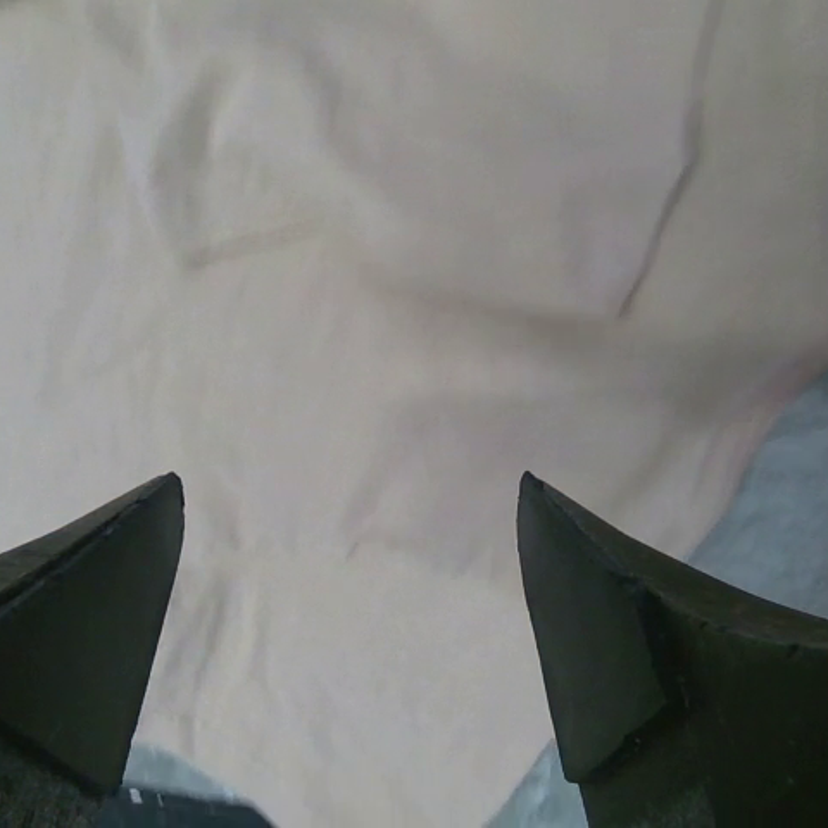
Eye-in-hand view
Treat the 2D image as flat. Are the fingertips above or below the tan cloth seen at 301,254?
below

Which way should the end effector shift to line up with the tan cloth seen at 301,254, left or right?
left

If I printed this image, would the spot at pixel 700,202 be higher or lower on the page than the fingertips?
higher

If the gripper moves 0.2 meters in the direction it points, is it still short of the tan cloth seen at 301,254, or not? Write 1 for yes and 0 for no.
0

